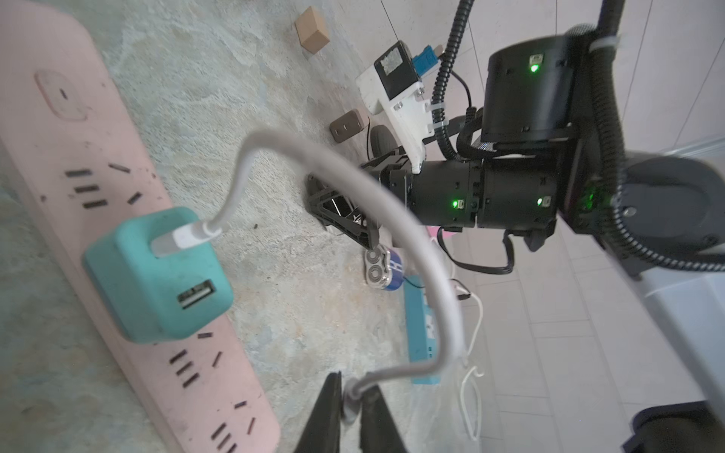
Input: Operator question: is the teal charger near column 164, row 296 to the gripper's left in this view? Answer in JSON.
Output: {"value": true}
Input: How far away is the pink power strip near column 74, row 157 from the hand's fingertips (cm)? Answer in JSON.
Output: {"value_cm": 15}
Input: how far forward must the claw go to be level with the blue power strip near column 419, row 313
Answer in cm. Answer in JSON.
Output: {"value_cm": 24}
